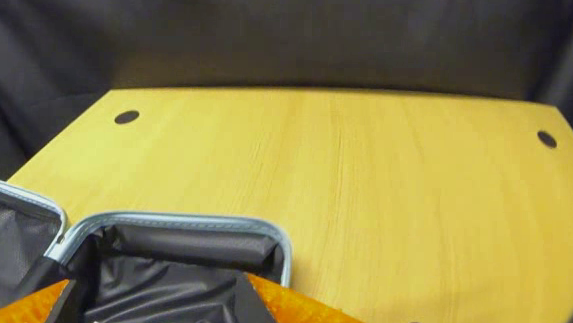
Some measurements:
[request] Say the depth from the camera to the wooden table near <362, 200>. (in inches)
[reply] Approximately 17.6 inches.
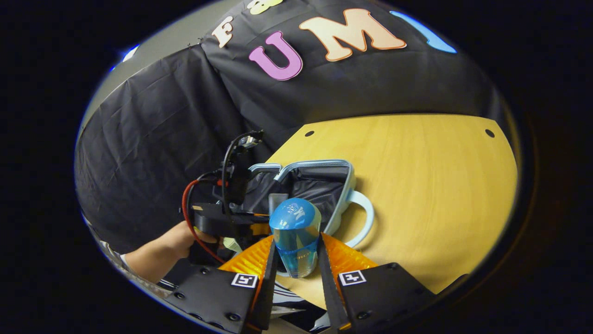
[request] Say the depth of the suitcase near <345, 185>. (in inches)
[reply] Approximately 11.9 inches.
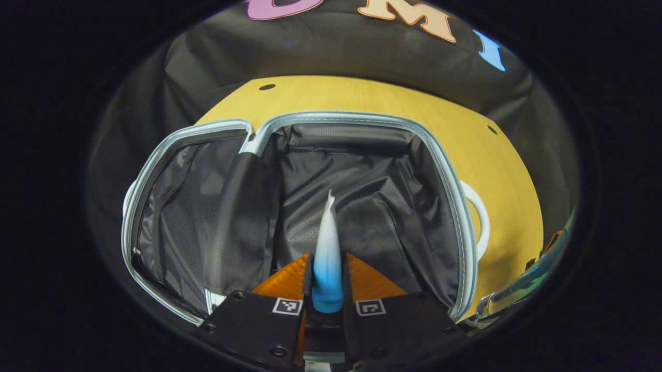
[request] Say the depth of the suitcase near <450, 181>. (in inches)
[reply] Approximately 5.7 inches.
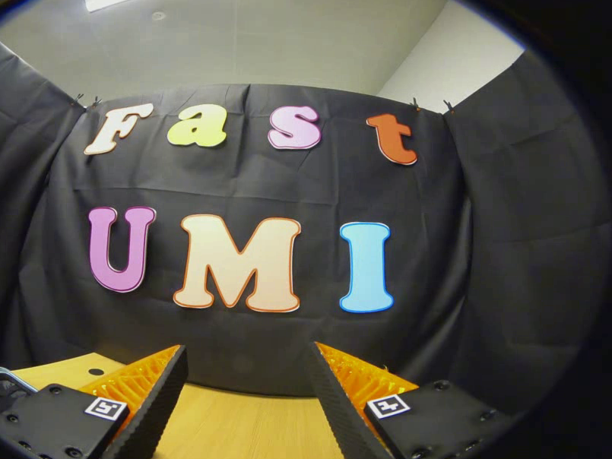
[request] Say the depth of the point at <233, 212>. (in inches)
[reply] Approximately 28.5 inches.
